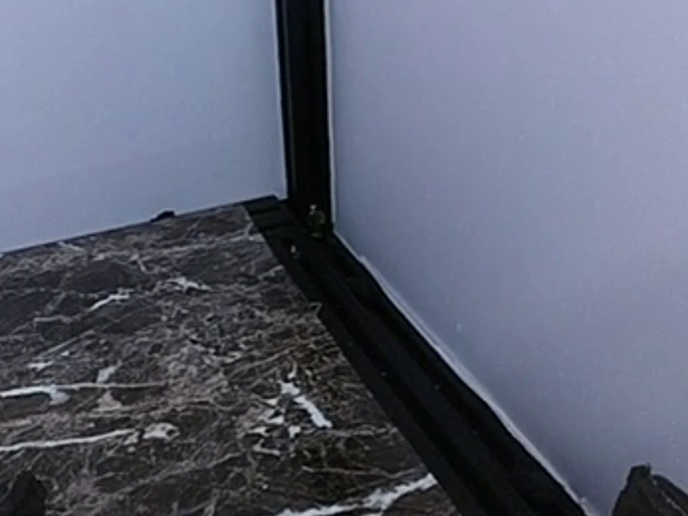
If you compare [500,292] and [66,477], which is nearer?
[66,477]

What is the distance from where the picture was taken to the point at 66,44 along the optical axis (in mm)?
438

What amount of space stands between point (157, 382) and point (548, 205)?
21.3cm

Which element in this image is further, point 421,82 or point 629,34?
point 421,82

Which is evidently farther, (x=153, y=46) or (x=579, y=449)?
(x=153, y=46)

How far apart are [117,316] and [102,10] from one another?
21.7 centimetres

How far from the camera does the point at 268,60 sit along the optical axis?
50.9 centimetres

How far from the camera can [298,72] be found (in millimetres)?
493

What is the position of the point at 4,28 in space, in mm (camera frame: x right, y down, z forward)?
(-237, -155, 413)

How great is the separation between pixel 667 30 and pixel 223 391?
25.9cm

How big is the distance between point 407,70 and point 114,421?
25.1cm

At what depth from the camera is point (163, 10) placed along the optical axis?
1.496ft

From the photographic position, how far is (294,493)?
28.1cm

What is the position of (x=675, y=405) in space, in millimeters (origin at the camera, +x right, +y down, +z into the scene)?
(130, 61, 243)

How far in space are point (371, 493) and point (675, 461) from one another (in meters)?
0.127

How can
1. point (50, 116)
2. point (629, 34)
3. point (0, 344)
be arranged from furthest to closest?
point (50, 116)
point (0, 344)
point (629, 34)

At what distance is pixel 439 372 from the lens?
1.256 ft

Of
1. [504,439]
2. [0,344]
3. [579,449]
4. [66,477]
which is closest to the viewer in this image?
[66,477]

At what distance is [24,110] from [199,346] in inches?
9.04

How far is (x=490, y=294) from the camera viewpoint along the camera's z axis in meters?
0.355

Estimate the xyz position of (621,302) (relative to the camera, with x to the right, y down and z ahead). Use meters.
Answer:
(0.113, 0.020, 0.262)

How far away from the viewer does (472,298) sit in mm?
372

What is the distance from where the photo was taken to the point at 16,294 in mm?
410
